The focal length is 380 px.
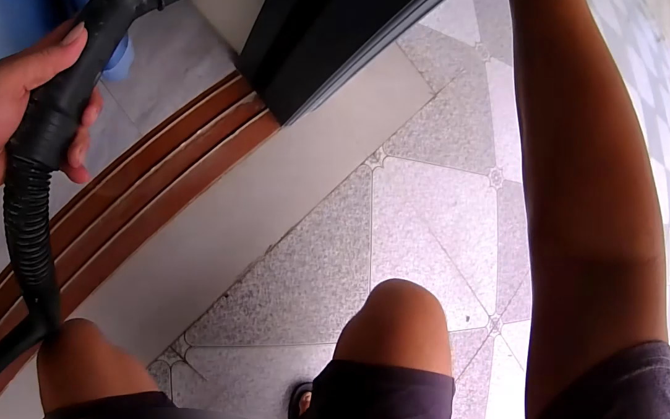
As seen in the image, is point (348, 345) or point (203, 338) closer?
point (348, 345)

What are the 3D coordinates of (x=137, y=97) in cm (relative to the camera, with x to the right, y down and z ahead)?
(-37.7, -22.1, 64.2)

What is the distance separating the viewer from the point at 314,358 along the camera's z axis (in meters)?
0.756

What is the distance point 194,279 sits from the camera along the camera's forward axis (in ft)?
2.208

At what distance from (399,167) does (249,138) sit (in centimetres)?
36.2

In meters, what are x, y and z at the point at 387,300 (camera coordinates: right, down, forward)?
(0.070, 0.119, 0.491)

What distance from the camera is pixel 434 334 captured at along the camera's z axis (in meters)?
0.470

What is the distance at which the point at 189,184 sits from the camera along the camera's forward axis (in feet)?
2.219

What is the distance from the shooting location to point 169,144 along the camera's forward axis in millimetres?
666

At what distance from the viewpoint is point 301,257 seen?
0.772 meters

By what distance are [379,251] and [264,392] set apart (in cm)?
39.7

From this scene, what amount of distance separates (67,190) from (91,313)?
8.94 inches

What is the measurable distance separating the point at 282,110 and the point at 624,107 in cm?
63.1

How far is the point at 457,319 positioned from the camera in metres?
0.923

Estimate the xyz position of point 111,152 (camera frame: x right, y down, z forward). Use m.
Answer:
(-0.414, -0.110, 0.619)

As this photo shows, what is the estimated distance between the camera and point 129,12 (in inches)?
9.11

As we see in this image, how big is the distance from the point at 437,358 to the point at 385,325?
8.4 centimetres

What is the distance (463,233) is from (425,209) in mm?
136

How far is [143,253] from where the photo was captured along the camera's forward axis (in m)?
0.636
